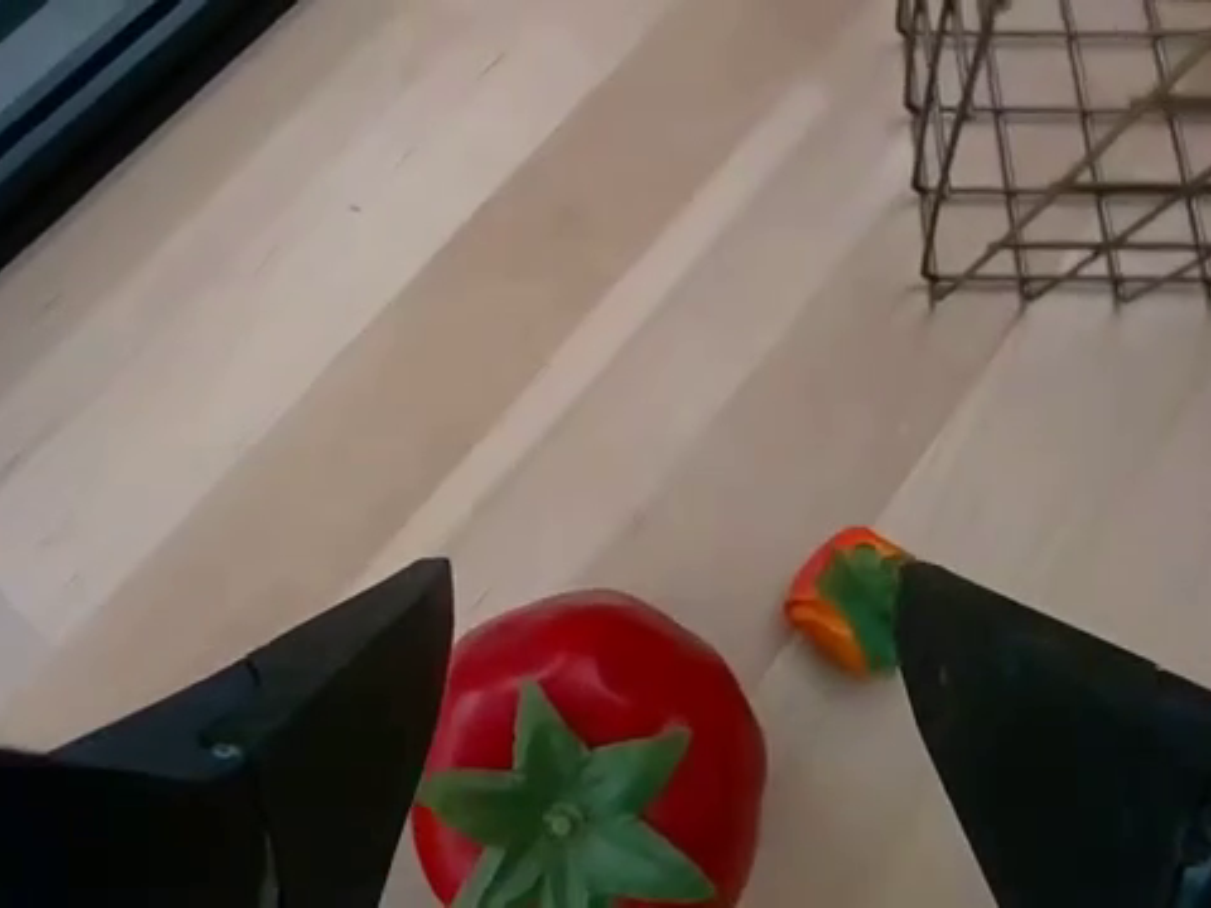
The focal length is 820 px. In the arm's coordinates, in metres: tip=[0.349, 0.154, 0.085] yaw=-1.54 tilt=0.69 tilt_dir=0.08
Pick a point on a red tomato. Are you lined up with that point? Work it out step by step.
Red tomato: pixel (594, 755)
Going straight down, the gripper lands at: (667, 647)
Offset right in the image ~ -0.014 m
Offset up in the image ~ -0.019 m
Image right, in the arm's axes = (cos(yaw), sin(yaw)) = (cos(-1.54), sin(-1.54)) = (0.031, -1.000)
Image up, in the arm's axes = (-sin(yaw), cos(yaw)) = (1.000, 0.031)
Move = offset right * image right + offset up * image up = -0.014 * (0.031, -1.000) + (-0.019) * (1.000, 0.031) = (-0.019, 0.013) m
New position = tip + move = (0.349, 0.154) + (-0.019, 0.013) = (0.330, 0.167) m
Distance to move = sqrt((-0.019)**2 + 0.013**2) = 0.023 m
Lined up (within 0.02 m)? 0.023 >= 0.02, so no
